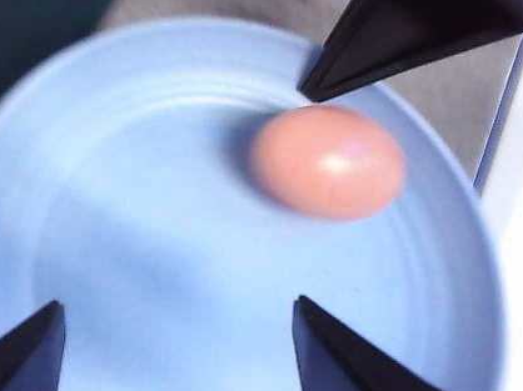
Q: The egg at column 328, row 161 and the plate: which one is nearer to the camera?
A: Looks like the egg.
Q: would the egg at column 328, row 161 be more than 0.1 metres across
Yes or no?
A: no
